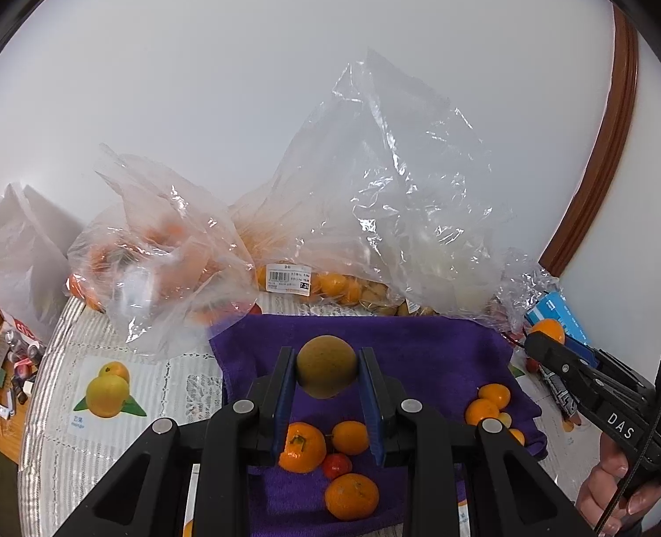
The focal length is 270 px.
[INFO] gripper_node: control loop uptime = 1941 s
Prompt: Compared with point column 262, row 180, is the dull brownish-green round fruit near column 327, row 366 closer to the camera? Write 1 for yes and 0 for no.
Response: 1

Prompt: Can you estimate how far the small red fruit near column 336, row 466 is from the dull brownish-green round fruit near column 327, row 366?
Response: 0.136 m

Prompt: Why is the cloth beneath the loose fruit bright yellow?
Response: The cloth beneath the loose fruit is not yellow; it is purple.

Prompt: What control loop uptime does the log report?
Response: The log reports a control loop uptime of 1941 s.

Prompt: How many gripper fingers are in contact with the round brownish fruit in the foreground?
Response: Two gripper fingers are in contact with the fruit.

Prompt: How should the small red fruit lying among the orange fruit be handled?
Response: It should be grasped gently with light, even pressure, so that its skin is not bruised or split.

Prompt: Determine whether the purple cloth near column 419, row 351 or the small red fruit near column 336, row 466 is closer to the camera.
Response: The small red fruit

